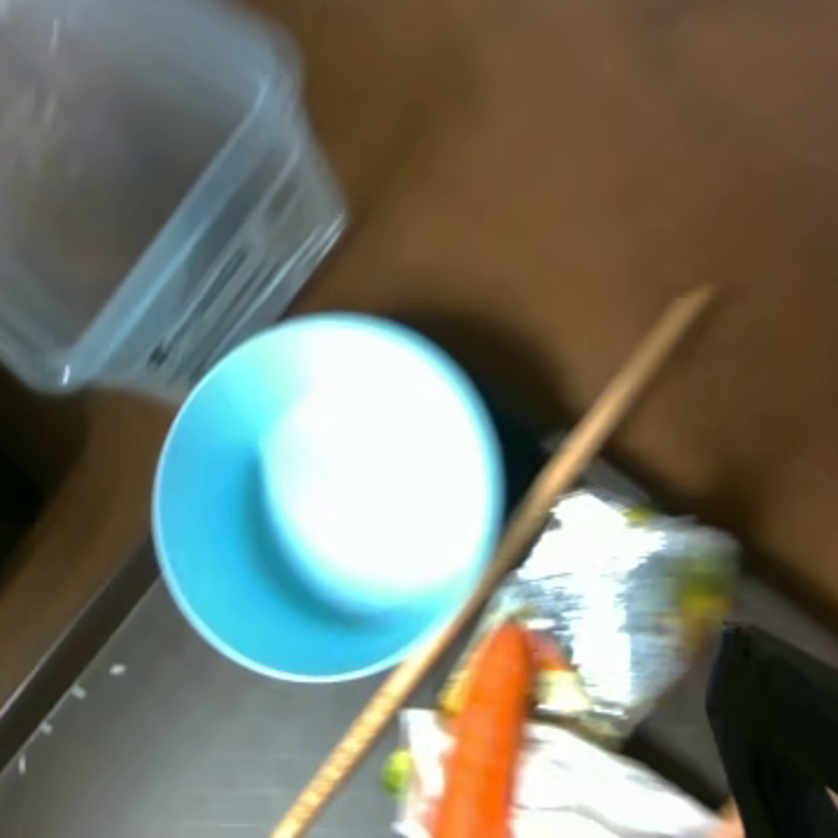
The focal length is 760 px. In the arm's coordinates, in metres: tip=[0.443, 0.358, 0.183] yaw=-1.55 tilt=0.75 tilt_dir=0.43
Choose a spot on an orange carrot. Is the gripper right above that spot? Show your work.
Orange carrot: at (489, 718)
Spot straight below the gripper: (502, 640)
Gap right in the picture ≈ -0.004 m
Gap up in the picture ≈ -0.024 m
Picture right, in the arm's axes = (cos(yaw), sin(yaw)) = (cos(-1.55), sin(-1.55)) = (0.021, -1.000)
Picture up, in the arm's axes = (-sin(yaw), cos(yaw)) = (1.000, 0.021)
Move = gap right · picture right + gap up · picture up = -0.004 · (0.021, -1.000) + (-0.024) · (1.000, 0.021) = (-0.024, 0.003) m
Target = tip + move = (0.443, 0.358) + (-0.024, 0.003) = (0.419, 0.361) m
Distance to move = √((-0.024)² + 0.003²) = 0.024 m
Lined up (within 0.02 m)? 0.024 ≥ 0.02, so no
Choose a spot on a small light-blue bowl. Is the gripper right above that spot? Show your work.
Small light-blue bowl: at (329, 466)
Spot straight below the gripper: (502, 640)
Gap right in the picture ≈ -0.066 m
Gap up in the picture ≈ 0.063 m
Picture right, in the arm's axes = (cos(yaw), sin(yaw)) = (cos(-1.55), sin(-1.55)) = (0.021, -1.000)
Picture up, in the arm's axes = (-sin(yaw), cos(yaw)) = (1.000, 0.021)
Move = gap right · picture right + gap up · picture up = -0.066 · (0.021, -1.000) + 0.063 · (1.000, 0.021) = (0.062, 0.067) m
Target = tip + move = (0.443, 0.358) + (0.062, 0.067) = (0.505, 0.425) m
Distance to move = √(0.062² + 0.067²) = 0.091 m
Lined up (within 0.02 m)? 0.091 ≥ 0.02, so no
